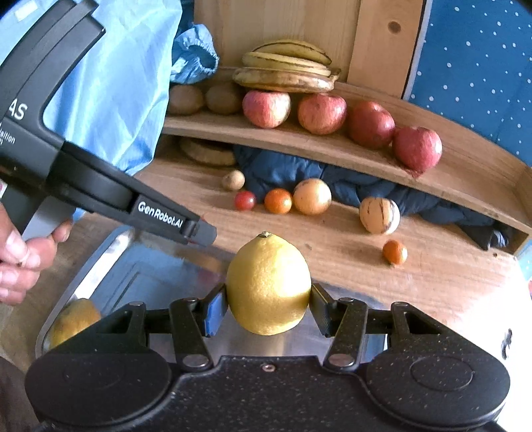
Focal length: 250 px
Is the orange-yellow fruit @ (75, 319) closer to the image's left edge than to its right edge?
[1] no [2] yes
[2]
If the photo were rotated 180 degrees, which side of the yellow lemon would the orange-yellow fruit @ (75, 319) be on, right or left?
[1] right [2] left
[1]
